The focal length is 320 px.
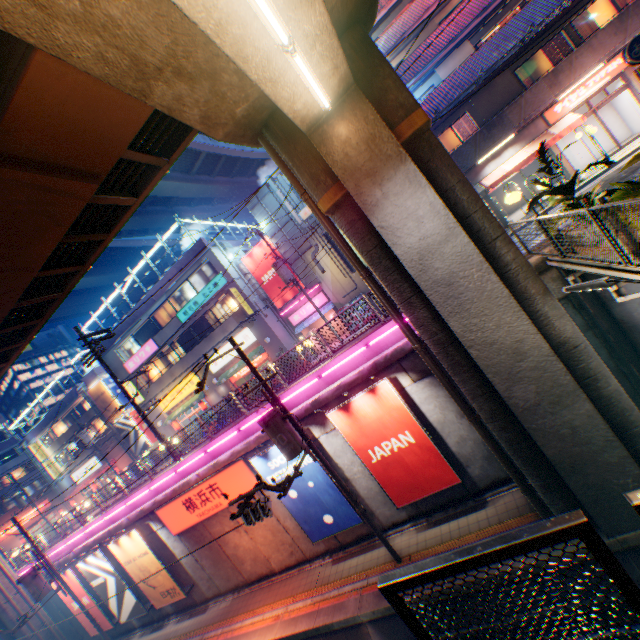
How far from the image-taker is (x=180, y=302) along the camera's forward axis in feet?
88.9

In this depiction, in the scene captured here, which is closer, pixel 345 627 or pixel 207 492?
pixel 345 627

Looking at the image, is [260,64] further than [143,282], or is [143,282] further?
[143,282]

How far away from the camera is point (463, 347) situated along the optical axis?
27.1ft

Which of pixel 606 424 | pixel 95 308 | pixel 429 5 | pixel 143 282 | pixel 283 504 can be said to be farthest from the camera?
pixel 143 282

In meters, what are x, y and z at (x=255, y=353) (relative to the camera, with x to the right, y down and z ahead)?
(-5.03, 2.61, 24.97)

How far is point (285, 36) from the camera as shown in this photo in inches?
184

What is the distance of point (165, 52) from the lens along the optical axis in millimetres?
4539

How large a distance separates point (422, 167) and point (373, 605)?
13425 mm

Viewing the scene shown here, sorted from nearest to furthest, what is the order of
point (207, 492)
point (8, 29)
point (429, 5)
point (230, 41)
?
1. point (8, 29)
2. point (230, 41)
3. point (207, 492)
4. point (429, 5)

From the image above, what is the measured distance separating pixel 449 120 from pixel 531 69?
15.5ft

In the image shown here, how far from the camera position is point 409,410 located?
35.6 feet

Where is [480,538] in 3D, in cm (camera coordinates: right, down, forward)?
(510, 694, 1016)

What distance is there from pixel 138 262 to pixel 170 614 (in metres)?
45.0

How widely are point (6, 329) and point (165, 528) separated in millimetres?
12127

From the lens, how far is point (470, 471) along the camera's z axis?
11.4m

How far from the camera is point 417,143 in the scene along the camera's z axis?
24.6 feet

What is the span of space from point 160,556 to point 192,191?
115 ft

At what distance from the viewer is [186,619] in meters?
17.1

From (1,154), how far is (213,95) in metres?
3.54

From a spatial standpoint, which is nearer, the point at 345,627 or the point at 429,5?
the point at 345,627

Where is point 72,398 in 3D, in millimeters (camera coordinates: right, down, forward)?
(-28424, 9015, 36750)

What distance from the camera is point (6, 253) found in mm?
6918
